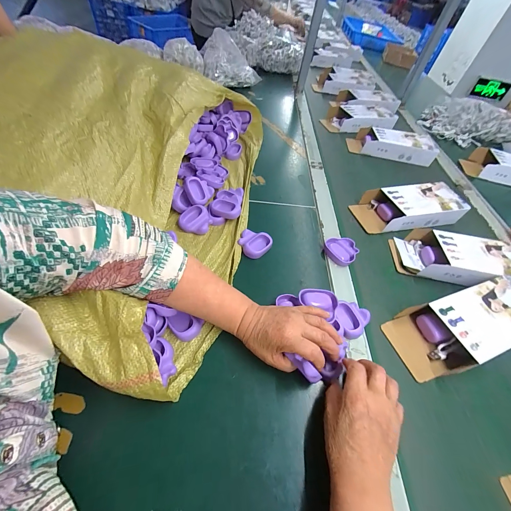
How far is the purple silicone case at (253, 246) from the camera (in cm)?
49.7
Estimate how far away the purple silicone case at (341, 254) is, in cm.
50.7
